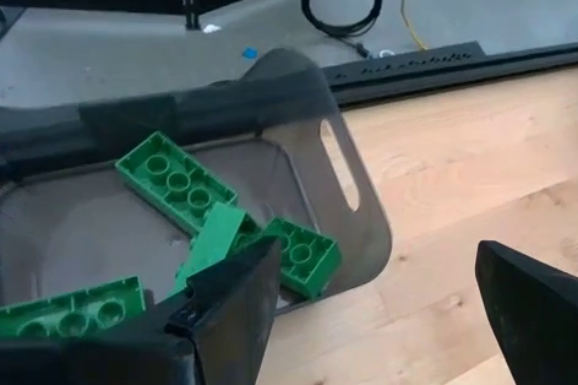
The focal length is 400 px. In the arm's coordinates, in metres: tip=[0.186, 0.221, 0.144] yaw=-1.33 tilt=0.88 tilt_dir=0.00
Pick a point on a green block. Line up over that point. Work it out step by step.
Green block: pixel (77, 313)
Going straight down, the gripper lands at: (292, 343)
Error right in the picture: about -0.114 m
Error up in the picture: about 0.006 m
Picture right, in the arm's axes = (cos(yaw), sin(yaw)) = (cos(-1.33), sin(-1.33)) = (0.238, -0.971)
Picture up, in the arm's axes = (-sin(yaw), cos(yaw)) = (0.971, 0.238)
Move = error right * picture right + error up * picture up = -0.114 * (0.238, -0.971) + 0.006 * (0.971, 0.238) = (-0.021, 0.112) m
Target = tip + move = (0.186, 0.221) + (-0.021, 0.112) = (0.165, 0.333) m
Distance to move = sqrt((-0.021)^2 + 0.112^2) = 0.114 m
Lined up already (within 0.02 m)? 0.114 >= 0.02, so no
